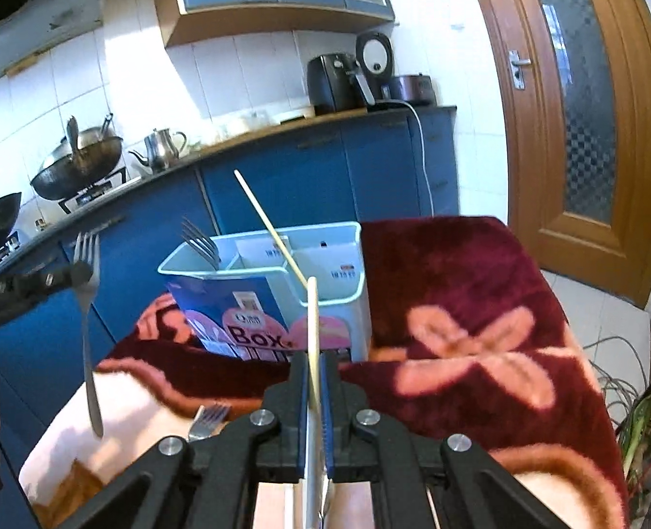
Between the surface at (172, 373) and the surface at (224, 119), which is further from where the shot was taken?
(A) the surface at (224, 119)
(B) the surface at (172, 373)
A
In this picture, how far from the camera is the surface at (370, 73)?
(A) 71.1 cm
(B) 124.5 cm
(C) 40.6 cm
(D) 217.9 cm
B
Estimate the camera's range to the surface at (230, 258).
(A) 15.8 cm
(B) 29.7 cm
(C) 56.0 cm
B
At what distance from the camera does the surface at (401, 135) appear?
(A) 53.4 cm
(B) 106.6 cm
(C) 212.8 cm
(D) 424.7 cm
B
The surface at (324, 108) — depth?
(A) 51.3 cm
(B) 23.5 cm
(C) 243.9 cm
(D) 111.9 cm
D
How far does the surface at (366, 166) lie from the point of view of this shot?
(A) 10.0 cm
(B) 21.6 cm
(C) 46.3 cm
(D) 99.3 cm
D
